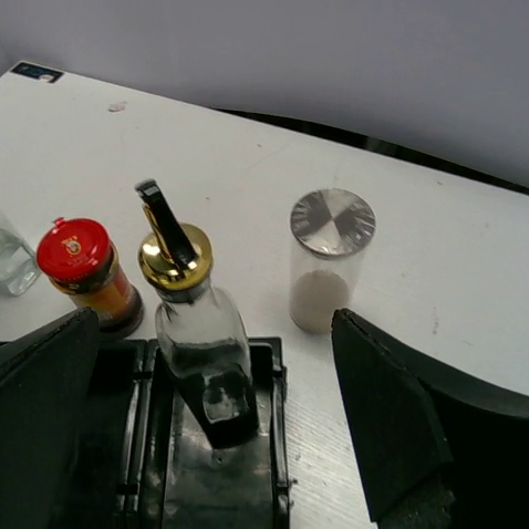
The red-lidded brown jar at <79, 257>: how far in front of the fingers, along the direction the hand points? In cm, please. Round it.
Around 16 cm.
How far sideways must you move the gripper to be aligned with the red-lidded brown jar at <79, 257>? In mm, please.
129 mm left.
